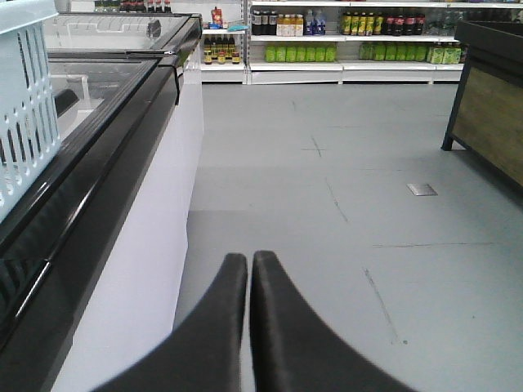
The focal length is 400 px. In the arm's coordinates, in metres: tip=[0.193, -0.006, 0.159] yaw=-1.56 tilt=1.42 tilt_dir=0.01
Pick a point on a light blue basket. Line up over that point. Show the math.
Light blue basket: pixel (23, 98)
Going straight down, the gripper lands at: (252, 277)
Error right in the picture ≈ -0.184 m
Error up in the picture ≈ 0.240 m
Picture right, in the arm's axes = (cos(yaw), sin(yaw)) = (cos(-1.56), sin(-1.56)) = (0.011, -1.000)
Picture up, in the arm's axes = (-sin(yaw), cos(yaw)) = (1.000, 0.011)
Move = error right · picture right + error up · picture up = -0.184 · (0.011, -1.000) + 0.240 · (1.000, 0.011) = (0.238, 0.187) m
New position = tip + move = (0.193, -0.006) + (0.238, 0.187) = (0.431, 0.181) m
Length of the move = √(0.238² + 0.187²) = 0.303 m
Lined up already (within 0.02 m)? 0.303 ≥ 0.02, so no
